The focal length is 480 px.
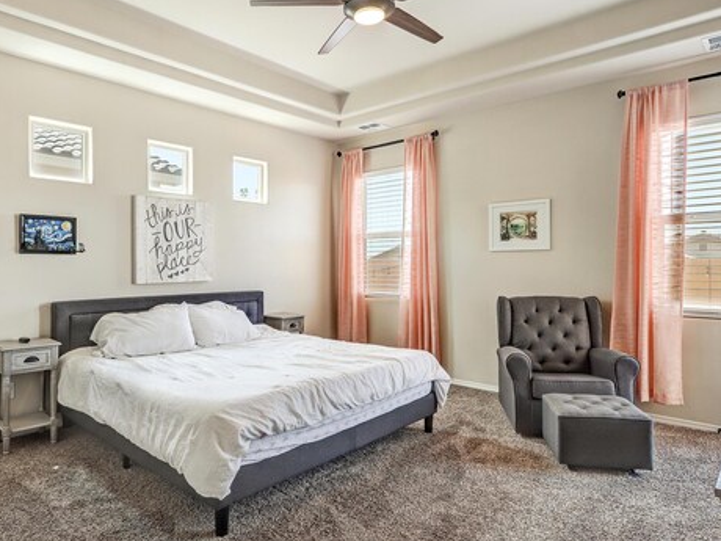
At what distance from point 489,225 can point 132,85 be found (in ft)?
12.3

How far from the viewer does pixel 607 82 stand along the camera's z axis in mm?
4480

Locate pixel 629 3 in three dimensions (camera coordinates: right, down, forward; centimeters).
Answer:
(200, -200, 378)

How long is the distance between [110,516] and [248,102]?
3.79 metres

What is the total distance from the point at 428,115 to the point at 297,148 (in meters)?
1.63

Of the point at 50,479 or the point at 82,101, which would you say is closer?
the point at 50,479

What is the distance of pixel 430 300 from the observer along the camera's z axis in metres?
5.41

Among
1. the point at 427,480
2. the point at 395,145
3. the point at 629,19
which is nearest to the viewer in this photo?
the point at 427,480

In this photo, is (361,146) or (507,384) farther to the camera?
(361,146)

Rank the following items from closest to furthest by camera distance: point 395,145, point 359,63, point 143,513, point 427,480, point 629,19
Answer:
point 143,513
point 427,480
point 629,19
point 359,63
point 395,145

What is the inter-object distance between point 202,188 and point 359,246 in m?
2.12

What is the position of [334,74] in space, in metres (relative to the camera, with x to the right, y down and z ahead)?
(-0.28, -2.04, 4.97)

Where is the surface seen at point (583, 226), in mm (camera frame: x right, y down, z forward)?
(2048, -407, 4617)

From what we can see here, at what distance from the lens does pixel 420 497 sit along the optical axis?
276cm

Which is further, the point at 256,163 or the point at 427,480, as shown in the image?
the point at 256,163

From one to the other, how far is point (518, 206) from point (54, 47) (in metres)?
4.30

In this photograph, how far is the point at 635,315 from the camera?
422 cm

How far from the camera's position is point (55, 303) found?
3.69 m

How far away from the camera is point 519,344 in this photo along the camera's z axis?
14.4 ft

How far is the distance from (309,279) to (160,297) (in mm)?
2085

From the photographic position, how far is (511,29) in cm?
412

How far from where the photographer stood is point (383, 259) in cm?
600

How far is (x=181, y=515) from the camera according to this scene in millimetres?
2462
